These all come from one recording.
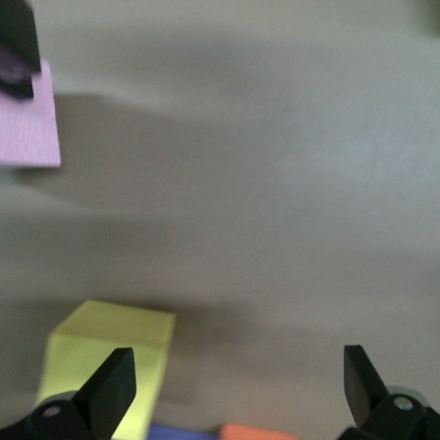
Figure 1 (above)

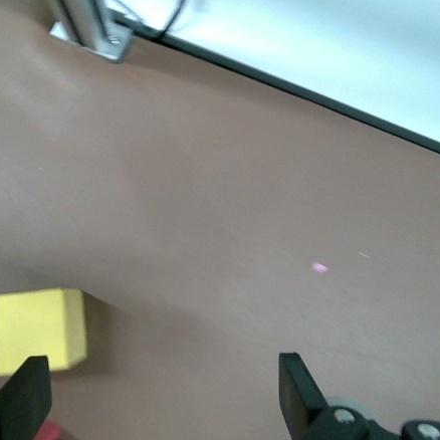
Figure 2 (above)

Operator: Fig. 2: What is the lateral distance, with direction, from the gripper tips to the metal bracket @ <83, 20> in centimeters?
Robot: Approximately 8.7 cm left.
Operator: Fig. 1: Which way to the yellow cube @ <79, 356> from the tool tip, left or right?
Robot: Hmm, left.
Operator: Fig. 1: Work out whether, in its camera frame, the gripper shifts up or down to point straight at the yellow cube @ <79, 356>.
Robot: Down, in its own frame.
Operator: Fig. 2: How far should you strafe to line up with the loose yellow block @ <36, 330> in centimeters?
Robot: It's 11.3 cm left.
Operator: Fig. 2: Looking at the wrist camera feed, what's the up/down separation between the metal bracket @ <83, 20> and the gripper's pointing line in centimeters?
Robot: Roughly 21.9 cm up.
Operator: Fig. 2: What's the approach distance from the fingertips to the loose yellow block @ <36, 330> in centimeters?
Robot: Looks like 14.6 cm.
